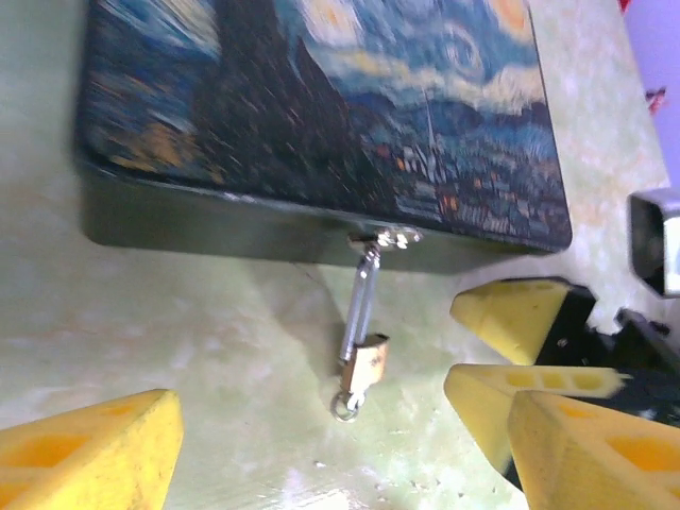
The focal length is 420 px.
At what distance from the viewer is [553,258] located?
370 millimetres

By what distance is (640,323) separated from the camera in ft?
0.661

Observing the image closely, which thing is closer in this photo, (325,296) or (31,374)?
(31,374)

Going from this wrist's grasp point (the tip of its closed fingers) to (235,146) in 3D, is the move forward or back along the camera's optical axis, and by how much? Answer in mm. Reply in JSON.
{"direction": "forward", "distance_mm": 45}

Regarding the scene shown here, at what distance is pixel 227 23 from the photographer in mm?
150

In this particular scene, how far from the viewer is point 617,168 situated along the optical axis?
47.9cm

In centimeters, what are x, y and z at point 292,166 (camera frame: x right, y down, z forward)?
(-1.7, -3.2, 15.1)

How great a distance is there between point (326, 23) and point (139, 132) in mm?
95

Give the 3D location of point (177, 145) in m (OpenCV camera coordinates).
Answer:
(-0.051, -0.034, 0.130)

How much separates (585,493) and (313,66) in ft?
0.521

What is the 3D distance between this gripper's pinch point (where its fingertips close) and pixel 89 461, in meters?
0.051

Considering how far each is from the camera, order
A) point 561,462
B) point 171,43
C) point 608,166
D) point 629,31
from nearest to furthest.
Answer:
point 561,462, point 171,43, point 608,166, point 629,31

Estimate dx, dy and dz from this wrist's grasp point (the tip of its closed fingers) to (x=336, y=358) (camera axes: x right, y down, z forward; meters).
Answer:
(-0.003, 0.029, 0.142)

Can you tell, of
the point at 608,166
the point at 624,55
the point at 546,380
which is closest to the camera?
the point at 546,380

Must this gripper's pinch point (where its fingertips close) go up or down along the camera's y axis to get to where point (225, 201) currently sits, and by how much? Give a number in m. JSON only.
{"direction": "up", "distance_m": 0.047}

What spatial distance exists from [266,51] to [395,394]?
0.198m

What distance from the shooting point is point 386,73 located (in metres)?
0.186

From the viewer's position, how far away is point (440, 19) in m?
0.216

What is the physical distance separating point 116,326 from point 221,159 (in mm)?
100

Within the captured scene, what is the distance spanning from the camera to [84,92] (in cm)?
12.0

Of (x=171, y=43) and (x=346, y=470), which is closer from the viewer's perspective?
(x=171, y=43)

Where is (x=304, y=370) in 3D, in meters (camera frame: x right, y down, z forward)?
(-0.019, 0.063, 0.226)

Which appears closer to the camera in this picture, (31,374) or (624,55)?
(31,374)

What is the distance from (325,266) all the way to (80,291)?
0.125m

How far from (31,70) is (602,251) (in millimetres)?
474

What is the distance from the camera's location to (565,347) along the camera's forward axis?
23.8 centimetres

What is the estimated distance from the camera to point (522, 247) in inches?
8.36
